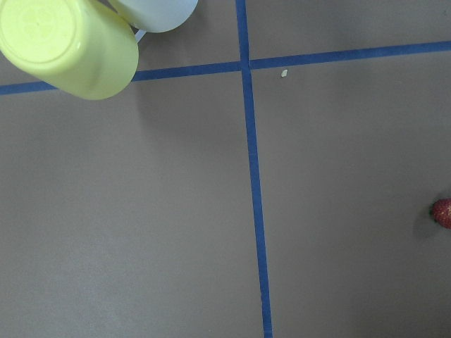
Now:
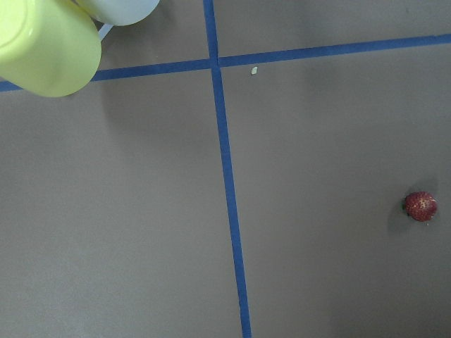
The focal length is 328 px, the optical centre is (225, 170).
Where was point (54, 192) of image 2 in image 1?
[91, 185]
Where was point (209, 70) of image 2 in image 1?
[240, 72]
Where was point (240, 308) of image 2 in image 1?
[262, 302]
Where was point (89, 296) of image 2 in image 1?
[121, 283]
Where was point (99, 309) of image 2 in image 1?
[129, 295]
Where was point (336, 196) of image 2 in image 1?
[361, 200]
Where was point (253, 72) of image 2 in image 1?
[283, 74]
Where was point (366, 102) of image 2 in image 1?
[397, 106]
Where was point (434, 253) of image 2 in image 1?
out of view
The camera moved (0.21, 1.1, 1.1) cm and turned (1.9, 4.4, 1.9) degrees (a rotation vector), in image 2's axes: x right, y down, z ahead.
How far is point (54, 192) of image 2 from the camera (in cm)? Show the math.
Same point in image 1: (91, 185)
Lens distortion: small
Without the rotation = (91, 185) rotated by (-1.9, -4.4, -1.9) degrees = (61, 202)
Parallax in y = 202 - 192 = 10 px
Pixels from centre = 202 - 170 = 32 px
Depth = (focal length * move down - pixels from centre * move ahead) / parallax = (328 * 1.1 - 32 * 1.1) / 10 = (360.8 - 35.2) / 10 = 325.6 / 10 = 32.6 cm
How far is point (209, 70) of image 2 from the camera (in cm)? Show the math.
Same point in image 1: (240, 72)
Lens distortion: small
Without the rotation = (240, 72) rotated by (-1.9, -4.4, -1.9) degrees = (212, 84)
Parallax in y = 84 - 70 = 14 px
Pixels from centre = 84 - 170 = -86 px
Depth = (focal length * move down - pixels from centre * move ahead) / parallax = (328 * 1.1 - (-86) * 1.1) / 14 = (360.8 - (-94.6)) / 14 = 455.4 / 14 = 32.5 cm
